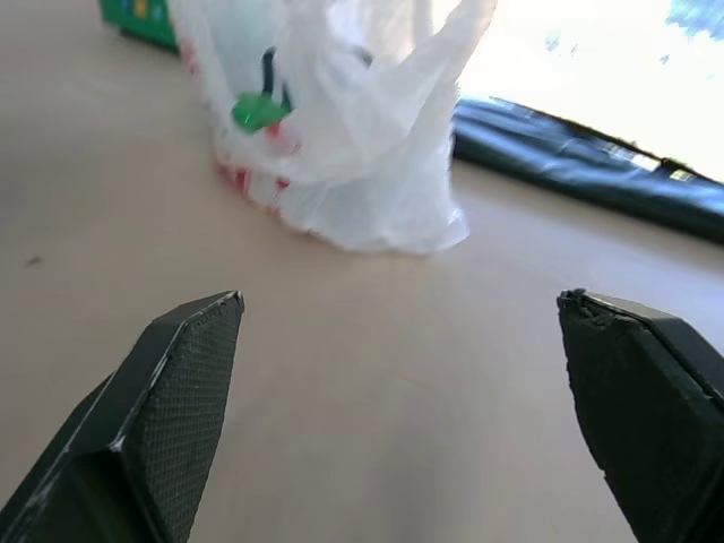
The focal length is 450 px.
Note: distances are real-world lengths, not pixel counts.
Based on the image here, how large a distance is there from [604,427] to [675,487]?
1.9cm

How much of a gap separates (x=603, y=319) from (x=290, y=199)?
0.264m

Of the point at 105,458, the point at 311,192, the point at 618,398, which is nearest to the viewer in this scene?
the point at 105,458

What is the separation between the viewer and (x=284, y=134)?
11.11 inches

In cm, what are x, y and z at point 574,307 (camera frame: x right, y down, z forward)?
(4.6, 0.8, 9.4)

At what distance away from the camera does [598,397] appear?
83mm

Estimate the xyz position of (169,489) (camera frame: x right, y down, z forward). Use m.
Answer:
(-0.027, 0.031, 0.064)

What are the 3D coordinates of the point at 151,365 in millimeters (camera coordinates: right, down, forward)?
(-30, 14, 65)

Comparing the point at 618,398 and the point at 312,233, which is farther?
the point at 312,233

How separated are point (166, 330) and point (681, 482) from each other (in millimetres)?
79

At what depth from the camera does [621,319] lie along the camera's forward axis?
7.7 cm

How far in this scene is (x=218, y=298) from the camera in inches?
3.71

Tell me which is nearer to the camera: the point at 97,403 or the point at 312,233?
the point at 97,403

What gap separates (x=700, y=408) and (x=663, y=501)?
16mm

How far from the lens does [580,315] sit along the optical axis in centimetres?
9.1

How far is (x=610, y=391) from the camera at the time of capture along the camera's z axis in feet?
0.260

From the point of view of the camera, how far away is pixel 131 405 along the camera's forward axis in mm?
60

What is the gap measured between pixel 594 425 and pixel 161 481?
76mm

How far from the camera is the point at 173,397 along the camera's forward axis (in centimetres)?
6.6

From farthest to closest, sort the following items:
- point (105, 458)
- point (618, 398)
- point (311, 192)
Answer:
point (311, 192) → point (618, 398) → point (105, 458)

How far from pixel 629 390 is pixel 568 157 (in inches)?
20.58

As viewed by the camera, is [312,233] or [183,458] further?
[312,233]

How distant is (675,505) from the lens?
0.062 meters
